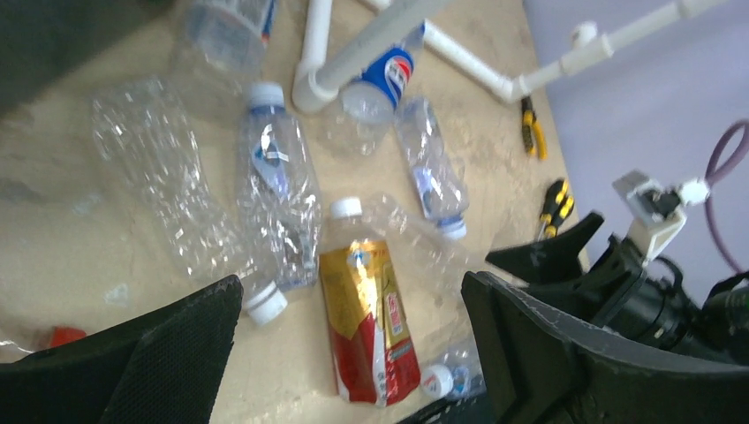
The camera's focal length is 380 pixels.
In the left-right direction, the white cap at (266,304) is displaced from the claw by 3.2 inches to the left.
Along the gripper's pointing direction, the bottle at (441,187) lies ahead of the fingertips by 9.8 inches.
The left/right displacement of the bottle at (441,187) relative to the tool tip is 3.2 inches to the right.
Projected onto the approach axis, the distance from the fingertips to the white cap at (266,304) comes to 2.5 inches.
